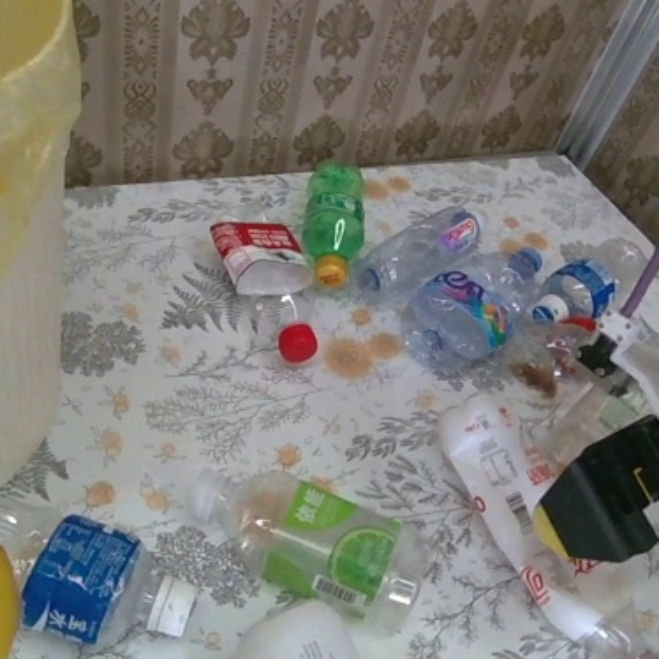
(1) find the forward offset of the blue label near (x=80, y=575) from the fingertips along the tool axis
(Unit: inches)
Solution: Roughly 8.1 inches.
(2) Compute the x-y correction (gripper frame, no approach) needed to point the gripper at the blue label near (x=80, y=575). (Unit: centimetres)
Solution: 14.7 centimetres left, 21.9 centimetres down.
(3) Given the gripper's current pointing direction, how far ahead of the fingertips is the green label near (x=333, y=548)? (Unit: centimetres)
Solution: Roughly 25.2 centimetres.
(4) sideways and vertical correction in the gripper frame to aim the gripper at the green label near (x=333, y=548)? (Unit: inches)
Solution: 0.3 inches left, 9.5 inches down.
